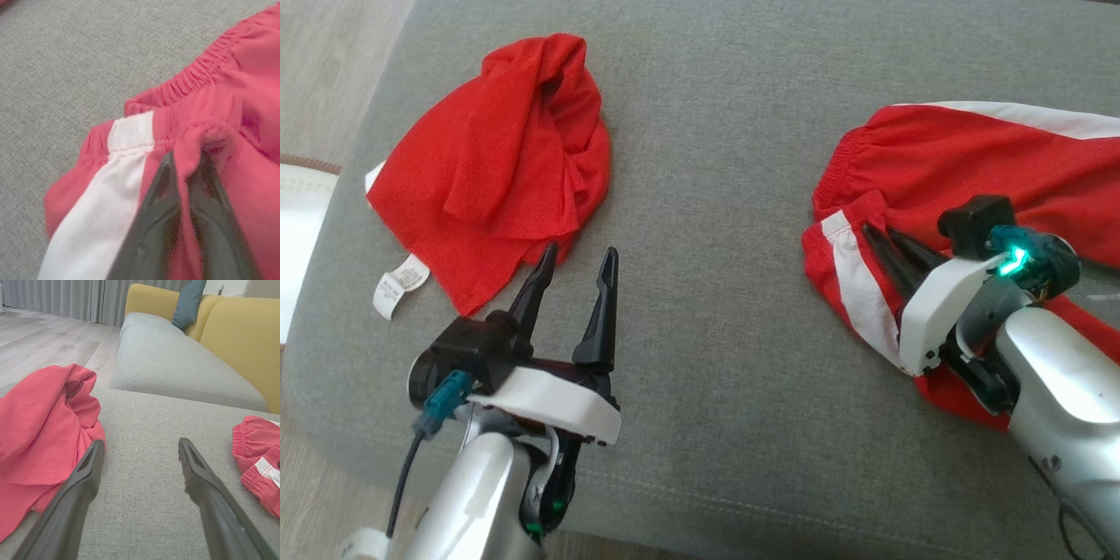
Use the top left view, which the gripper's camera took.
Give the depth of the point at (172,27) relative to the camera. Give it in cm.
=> ~19.3cm.
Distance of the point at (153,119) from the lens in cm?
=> ~11.3cm.
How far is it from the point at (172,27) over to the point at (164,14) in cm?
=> ~1.8cm.
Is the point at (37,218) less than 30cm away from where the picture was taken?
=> Yes.
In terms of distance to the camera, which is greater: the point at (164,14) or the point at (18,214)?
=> The point at (164,14).
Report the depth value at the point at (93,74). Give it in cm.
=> ~18.2cm.
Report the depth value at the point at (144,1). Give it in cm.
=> ~22.0cm.
